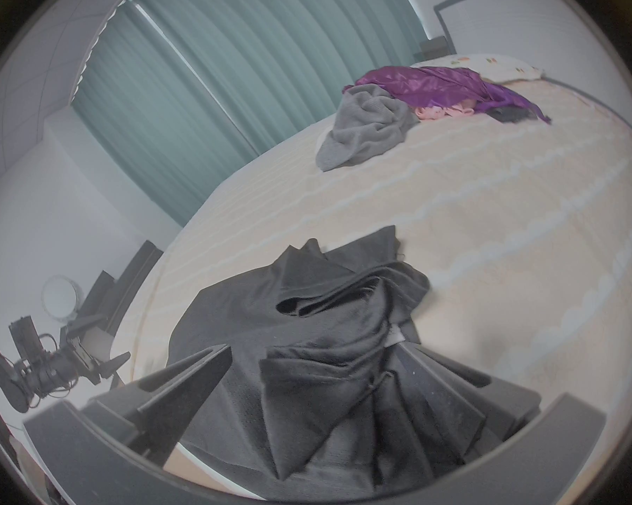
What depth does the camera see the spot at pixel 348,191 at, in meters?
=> I'd estimate 0.258 meters.
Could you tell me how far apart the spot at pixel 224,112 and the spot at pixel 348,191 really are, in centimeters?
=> Roughly 164.1 centimeters in a straight line.
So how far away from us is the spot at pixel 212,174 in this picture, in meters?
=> That's 1.626 meters.
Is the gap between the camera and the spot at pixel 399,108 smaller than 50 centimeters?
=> yep
